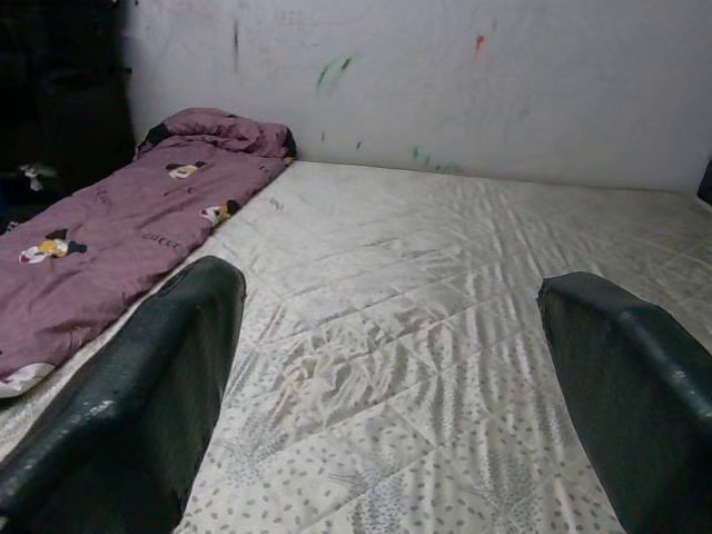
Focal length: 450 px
How far does the camera sit from the spot at [386, 514] (cm)? Answer in JSON.
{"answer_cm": 48}
I'd like to know the distance between the spot at [463, 386] and the spot at [386, 514]. (Unit: cm) Answer in JSON.
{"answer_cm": 22}
Quick one: the spot at [126, 174] or the spot at [602, 467], which is farther out from the camera? Answer in JSON.
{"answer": "spot at [126, 174]"}
The spot at [275, 197] closer than 300 centimeters to the lens? Answer in JSON.
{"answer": true}
